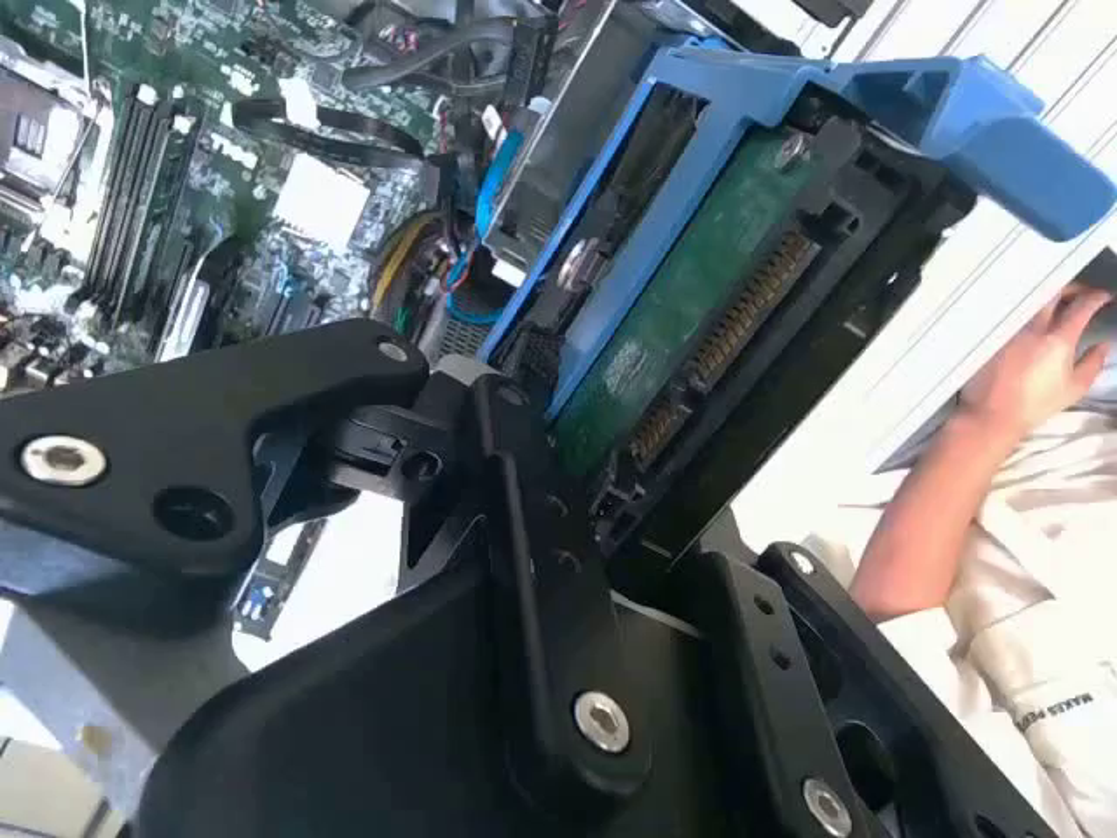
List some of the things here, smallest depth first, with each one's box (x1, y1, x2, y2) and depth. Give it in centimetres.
black ribbon cable: [232, 98, 424, 171], 26.2 cm
blue cable: [447, 131, 524, 326], 32.3 cm
green computer motherboard: [0, 0, 445, 370], 41.2 cm

